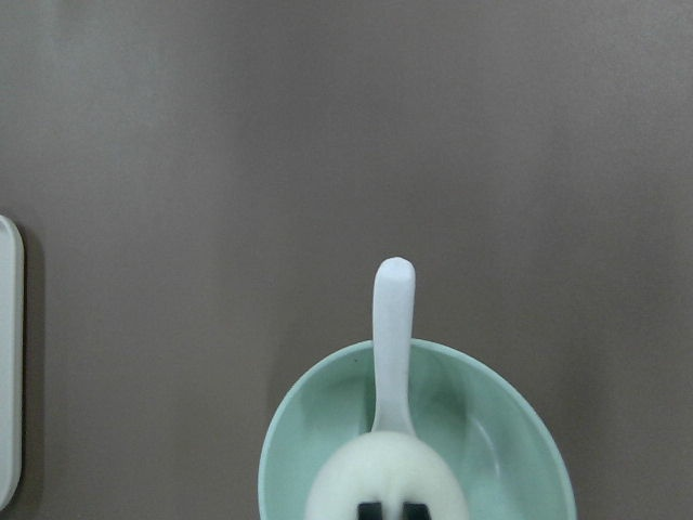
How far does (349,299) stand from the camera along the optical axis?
0.935 ft

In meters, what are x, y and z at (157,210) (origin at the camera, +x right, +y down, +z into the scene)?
(-0.129, -0.032, 0.340)

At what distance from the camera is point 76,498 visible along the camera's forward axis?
329 mm

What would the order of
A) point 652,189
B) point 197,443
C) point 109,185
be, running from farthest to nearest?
point 109,185 > point 197,443 > point 652,189

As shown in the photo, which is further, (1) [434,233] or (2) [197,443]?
(2) [197,443]

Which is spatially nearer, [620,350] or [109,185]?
[620,350]

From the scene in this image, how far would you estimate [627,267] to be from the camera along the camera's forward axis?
24.2 cm

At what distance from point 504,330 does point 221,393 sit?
0.558 feet

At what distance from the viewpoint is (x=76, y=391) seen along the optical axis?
342mm

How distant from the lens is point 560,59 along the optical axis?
26.5 centimetres

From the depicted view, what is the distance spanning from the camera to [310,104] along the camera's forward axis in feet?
1.023

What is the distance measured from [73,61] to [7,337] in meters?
0.216

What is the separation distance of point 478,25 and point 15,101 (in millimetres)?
366

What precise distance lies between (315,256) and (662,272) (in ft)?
0.585

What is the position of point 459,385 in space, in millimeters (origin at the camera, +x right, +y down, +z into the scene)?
(53, 60, 236)

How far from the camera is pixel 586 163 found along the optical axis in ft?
0.833

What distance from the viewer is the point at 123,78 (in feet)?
1.209

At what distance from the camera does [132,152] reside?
13.98 inches

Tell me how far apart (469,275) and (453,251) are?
15 millimetres

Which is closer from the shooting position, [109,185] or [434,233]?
[434,233]

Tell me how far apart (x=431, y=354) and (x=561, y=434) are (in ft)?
0.249

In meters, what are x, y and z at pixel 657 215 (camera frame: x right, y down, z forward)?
(0.149, -0.021, 0.240)

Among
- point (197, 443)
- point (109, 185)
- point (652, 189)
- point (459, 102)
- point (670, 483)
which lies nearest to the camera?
point (670, 483)
